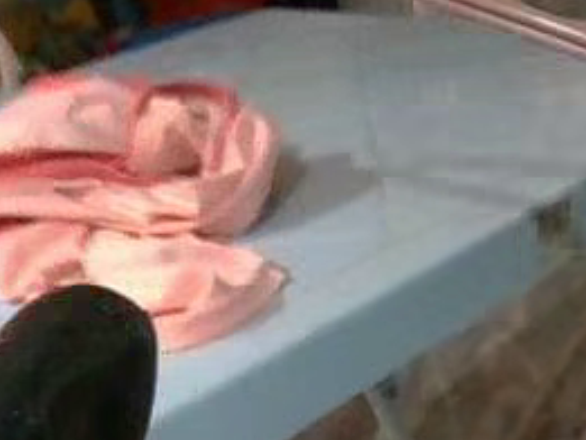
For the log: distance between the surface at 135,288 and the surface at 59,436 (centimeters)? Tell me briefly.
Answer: About 33.7cm.
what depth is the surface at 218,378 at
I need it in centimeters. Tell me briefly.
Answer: Maybe 34.0cm.
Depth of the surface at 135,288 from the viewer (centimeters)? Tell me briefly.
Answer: Somewhere near 40.7cm.
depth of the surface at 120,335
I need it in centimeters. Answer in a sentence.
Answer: The depth is 8.9cm.
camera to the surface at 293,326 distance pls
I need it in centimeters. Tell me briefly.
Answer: About 36.6cm.
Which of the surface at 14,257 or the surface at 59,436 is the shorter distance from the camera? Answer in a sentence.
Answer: I'd say the surface at 59,436.
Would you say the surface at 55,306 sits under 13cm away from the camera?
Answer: yes
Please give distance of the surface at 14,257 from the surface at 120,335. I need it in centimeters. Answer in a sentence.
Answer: That's roughly 40.4cm.
